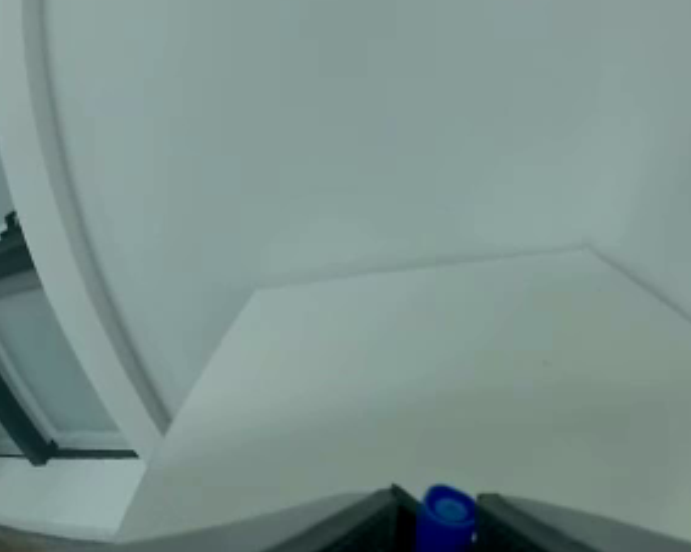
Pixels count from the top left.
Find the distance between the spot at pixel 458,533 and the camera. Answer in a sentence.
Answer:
The spot at pixel 458,533 has a depth from the camera of 8.6 centimetres.
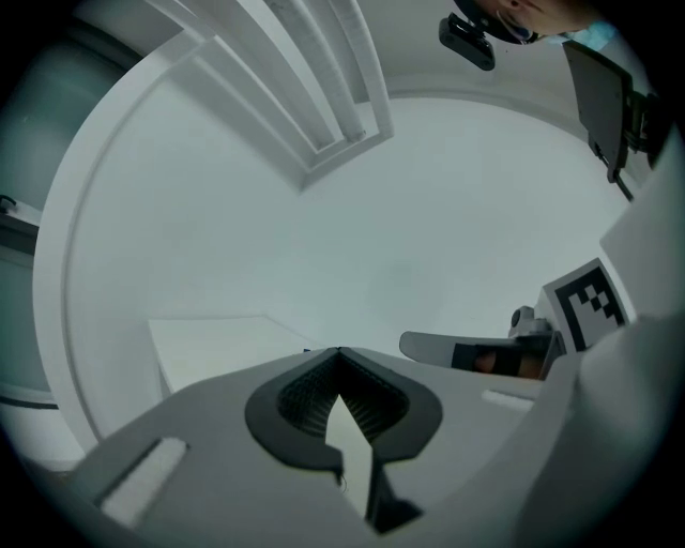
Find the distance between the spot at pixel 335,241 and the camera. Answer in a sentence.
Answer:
The spot at pixel 335,241 has a depth from the camera of 83.1 centimetres.
